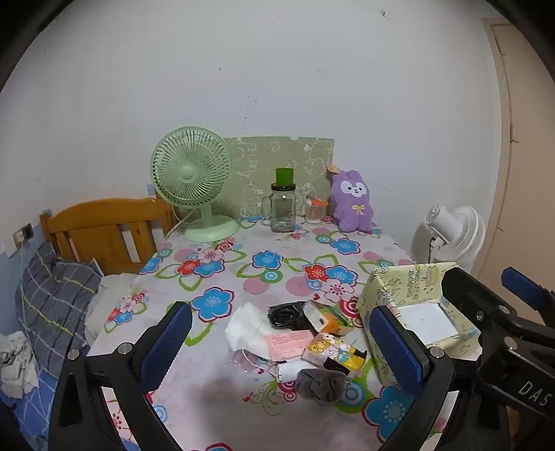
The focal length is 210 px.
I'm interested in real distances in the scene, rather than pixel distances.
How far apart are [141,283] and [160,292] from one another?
69 millimetres

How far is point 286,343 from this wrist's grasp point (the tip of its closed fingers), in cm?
16.5

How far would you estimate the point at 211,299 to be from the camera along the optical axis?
15.01 inches

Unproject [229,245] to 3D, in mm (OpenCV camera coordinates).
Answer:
(-138, 9, 571)

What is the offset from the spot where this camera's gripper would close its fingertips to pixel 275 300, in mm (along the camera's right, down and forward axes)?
(-7, 71, 254)

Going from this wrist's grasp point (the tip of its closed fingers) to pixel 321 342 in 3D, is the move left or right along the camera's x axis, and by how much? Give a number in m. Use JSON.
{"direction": "right", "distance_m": 0.053}

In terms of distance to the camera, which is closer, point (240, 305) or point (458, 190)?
point (240, 305)

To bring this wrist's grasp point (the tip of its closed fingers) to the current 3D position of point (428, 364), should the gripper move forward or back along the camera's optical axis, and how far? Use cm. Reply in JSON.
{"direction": "back", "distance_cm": 7.4}

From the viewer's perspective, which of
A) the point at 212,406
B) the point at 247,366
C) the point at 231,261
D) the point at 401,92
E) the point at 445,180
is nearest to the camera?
the point at 212,406

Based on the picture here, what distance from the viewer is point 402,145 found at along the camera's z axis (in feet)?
2.194

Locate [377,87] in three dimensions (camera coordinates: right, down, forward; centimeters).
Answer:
(35.7, -56.2, 56.5)

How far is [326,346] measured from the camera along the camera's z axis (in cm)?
23.8

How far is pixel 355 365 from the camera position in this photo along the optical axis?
0.209m

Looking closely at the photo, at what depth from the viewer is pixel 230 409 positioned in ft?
0.648

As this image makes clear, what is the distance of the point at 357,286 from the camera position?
41.3 centimetres

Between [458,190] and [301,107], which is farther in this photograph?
[458,190]

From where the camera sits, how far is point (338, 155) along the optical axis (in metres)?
0.684

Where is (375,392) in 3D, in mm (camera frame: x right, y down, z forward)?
(127, 198, 210)

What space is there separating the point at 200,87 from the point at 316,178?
52.3 cm

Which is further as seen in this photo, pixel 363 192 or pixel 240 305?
pixel 363 192

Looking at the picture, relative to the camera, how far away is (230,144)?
0.645 m

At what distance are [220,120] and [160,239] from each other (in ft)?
1.654

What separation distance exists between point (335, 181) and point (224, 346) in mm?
594

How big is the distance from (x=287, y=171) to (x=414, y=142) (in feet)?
1.841

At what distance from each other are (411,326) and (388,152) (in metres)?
0.649

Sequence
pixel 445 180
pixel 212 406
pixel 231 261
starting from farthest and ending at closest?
pixel 445 180, pixel 231 261, pixel 212 406

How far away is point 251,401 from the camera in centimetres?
21.0
